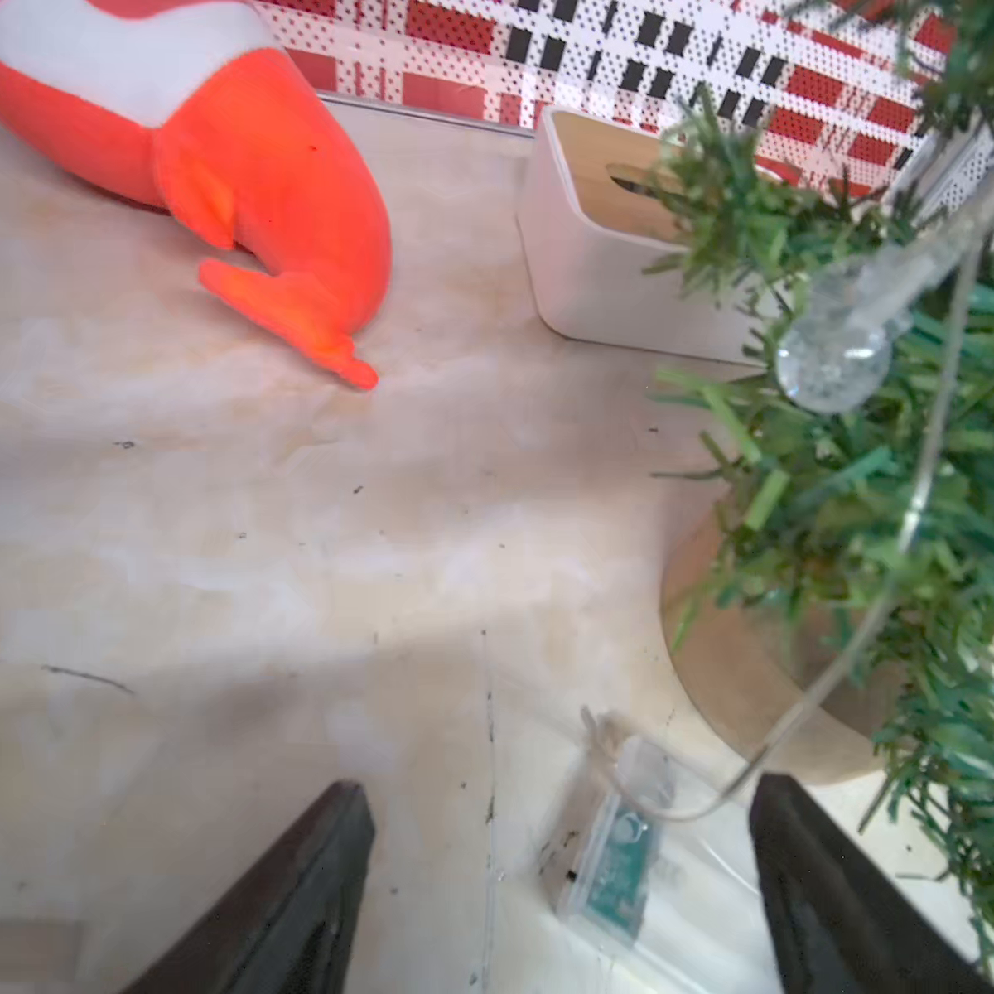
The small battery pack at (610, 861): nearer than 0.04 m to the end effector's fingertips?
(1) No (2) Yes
1
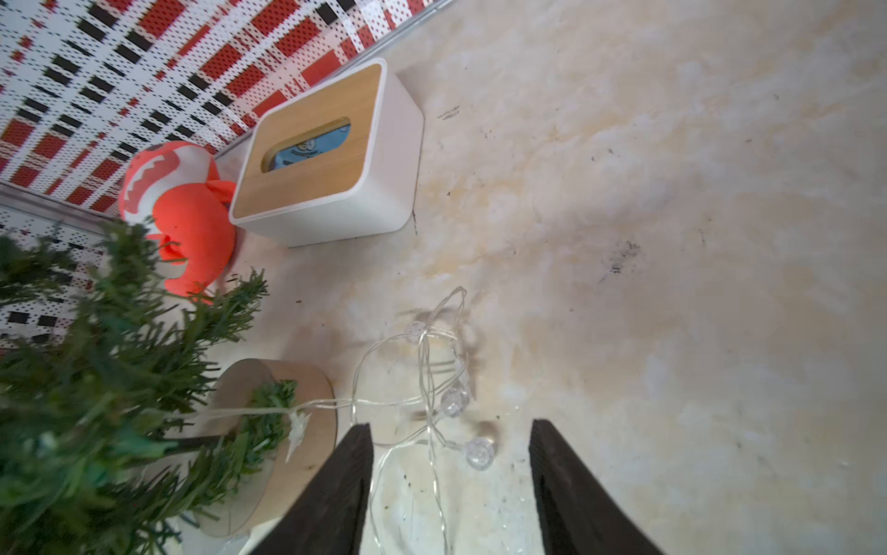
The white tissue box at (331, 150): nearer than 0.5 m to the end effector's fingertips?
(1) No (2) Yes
2
